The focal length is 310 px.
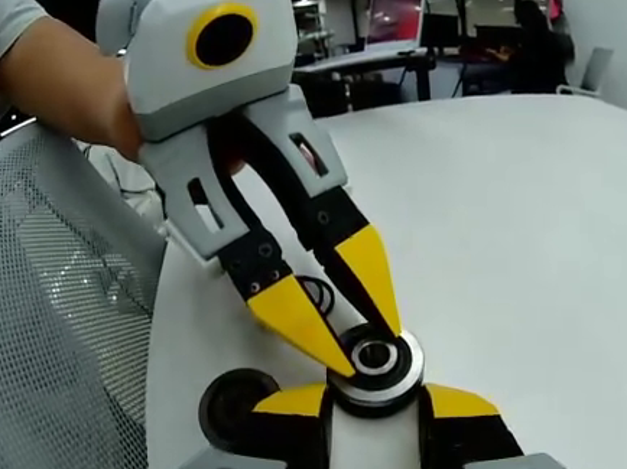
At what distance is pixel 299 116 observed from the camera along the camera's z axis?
12.9cm

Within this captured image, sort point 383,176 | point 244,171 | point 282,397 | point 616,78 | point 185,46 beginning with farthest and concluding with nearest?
point 616,78 > point 244,171 > point 383,176 > point 282,397 > point 185,46

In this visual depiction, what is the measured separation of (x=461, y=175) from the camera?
0.261m

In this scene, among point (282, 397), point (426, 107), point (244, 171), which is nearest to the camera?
point (282, 397)

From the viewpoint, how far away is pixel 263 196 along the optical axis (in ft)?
1.012

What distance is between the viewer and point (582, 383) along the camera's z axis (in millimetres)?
87

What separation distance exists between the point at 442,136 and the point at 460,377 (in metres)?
0.322

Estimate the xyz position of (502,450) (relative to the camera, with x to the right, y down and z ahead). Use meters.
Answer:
(0.042, 0.054, 0.050)

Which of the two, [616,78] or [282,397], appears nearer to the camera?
[282,397]

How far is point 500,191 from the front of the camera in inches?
8.89

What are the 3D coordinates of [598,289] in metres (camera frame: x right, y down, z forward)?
(0.167, 0.034, 0.121)

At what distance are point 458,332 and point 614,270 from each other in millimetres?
124

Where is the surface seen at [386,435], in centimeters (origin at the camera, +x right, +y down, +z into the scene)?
(2.6, 8.4, 10.5)

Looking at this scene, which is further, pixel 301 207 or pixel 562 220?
pixel 562 220

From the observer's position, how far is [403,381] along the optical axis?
107mm

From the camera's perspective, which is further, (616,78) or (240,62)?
(616,78)

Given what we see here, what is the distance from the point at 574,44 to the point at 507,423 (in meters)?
2.423

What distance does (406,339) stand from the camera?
12.0cm

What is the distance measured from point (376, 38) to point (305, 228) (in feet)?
2.467

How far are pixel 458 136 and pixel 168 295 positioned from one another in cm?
36.7

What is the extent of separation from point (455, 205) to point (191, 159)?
0.636 feet

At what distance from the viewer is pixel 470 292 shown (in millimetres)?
153

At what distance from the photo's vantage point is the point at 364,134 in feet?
1.322
